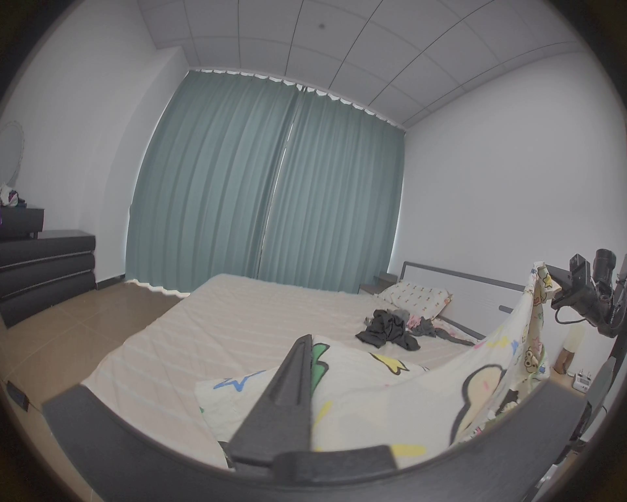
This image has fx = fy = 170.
Query: Looking at this photo, what's the depth of pixel (156,271) in m? A rough figure will do.
Result: 1.5 meters
Query: Looking at this photo, what's the depth of pixel (182,210) in m? A rough figure will do.
Result: 1.5 meters
Query: Looking at this photo, what's the depth of pixel (421,214) in m? A rough figure will do.
Result: 1.8 meters
Query: Looking at this photo, what's the depth of pixel (434,355) in m? A rough figure will do.
Result: 0.7 meters
